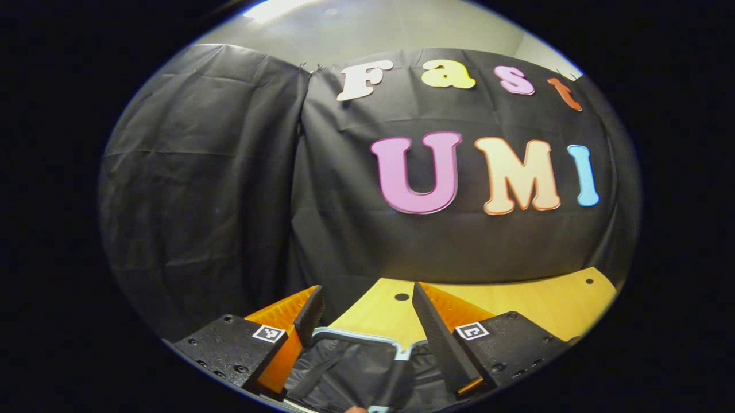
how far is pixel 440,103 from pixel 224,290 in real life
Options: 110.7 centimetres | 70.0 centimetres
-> 110.7 centimetres
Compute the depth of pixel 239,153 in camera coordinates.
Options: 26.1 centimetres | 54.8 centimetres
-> 54.8 centimetres
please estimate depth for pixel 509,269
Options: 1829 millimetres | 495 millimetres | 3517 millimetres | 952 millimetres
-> 495 millimetres
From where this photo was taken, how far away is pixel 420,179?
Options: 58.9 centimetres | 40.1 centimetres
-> 58.9 centimetres
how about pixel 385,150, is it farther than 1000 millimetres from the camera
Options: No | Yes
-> No
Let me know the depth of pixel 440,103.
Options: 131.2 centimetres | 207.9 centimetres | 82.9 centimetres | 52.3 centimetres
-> 52.3 centimetres
